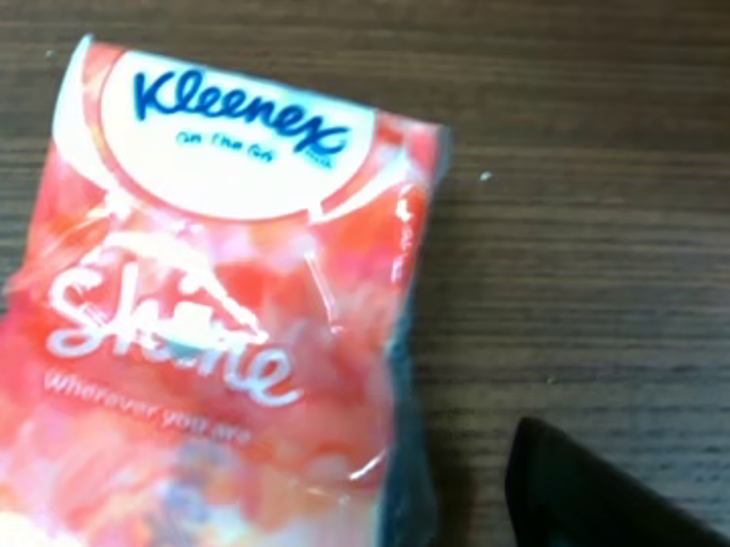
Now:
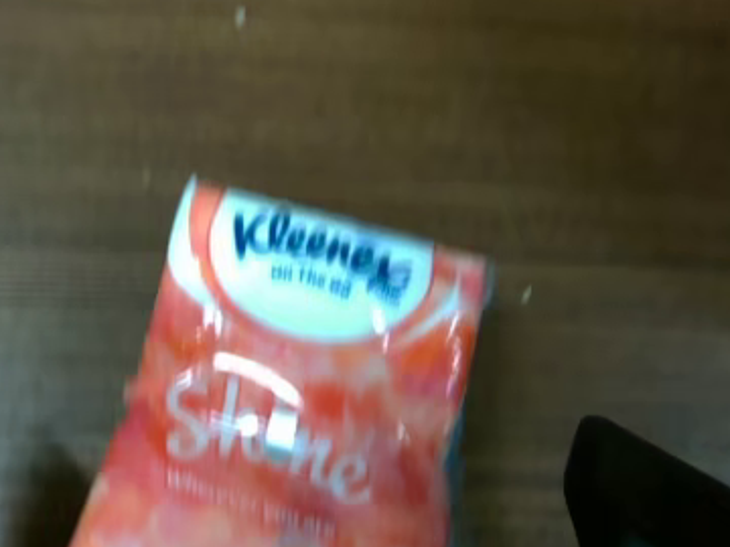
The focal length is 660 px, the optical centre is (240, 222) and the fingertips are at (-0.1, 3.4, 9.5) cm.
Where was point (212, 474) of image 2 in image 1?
[103, 375]
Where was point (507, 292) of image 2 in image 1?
[464, 174]
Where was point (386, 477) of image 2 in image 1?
[316, 372]
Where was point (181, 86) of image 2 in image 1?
out of view
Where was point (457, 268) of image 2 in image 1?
[404, 131]
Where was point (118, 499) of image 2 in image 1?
out of view
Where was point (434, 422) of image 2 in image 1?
[376, 308]
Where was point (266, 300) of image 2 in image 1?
[170, 170]
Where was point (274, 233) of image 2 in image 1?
[182, 93]
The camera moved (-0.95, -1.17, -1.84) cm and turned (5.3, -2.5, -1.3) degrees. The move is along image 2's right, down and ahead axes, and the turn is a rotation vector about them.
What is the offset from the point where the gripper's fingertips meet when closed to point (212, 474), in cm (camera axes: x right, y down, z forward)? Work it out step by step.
Match in image 1: (103, 375)
Lens distortion: small
Corrected for the turn = (103, 375) rotated by (-5.3, 2.5, 1.3) degrees = (125, 436)
Parallax in x = 125 - 212 = -87 px
Pixels from centre = 125 - 240 = -115 px
Depth = (focal length * move right - pixels from centre * move ahead) / parallax = (660 * (-0.95) - (-115) * (-1.84)) / (-87) = (-627 - 211.6) / (-87) = -838.6 / (-87) = 9.6 cm
Right of the camera = (x - centre x) * depth / focal length = (212 - 240) * 9.6 / 660 = -0.4 cm
Down from the camera = (y - centre y) * depth / focal length = (474 - 222) * 9.6 / 660 = 3.7 cm
Offset = (right, down, depth) - fingertips = (-0.4, 3.7, 9.6) - (-0.1, 3.4, 9.5) = (-0.3, 0.3, 0.1) cm
Between the fingers? yes
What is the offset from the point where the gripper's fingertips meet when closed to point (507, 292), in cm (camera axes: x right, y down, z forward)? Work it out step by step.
Match in image 1: (464, 174)
Lens distortion: small
Corrected for the turn = (464, 174) rotated by (-5.3, 2.5, 1.3) degrees = (496, 240)
Parallax in y = 240 - 292 = -52 px
Pixels from centre = 240 - 222 = 18 px
Depth = (focal length * move down - pixels from centre * move ahead) / parallax = (660 * (-1.17) - 18 * (-1.84)) / (-52) = (-772.2 - (-33.12)) / (-52) = -739.08 / (-52) = 14.2 cm
Right of the camera = (x - centre x) * depth / focal length = (507 - 240) * 14.2 / 660 = 5.7 cm
Down from the camera = (y - centre y) * depth / focal length = (292 - 222) * 14.2 / 660 = 1.5 cm
Offset = (right, down, depth) - fingertips = (5.7, 1.5, 14.2) - (-0.1, 3.4, 9.5) = (5.8, -1.9, 4.7) cm
Between the fingers? no
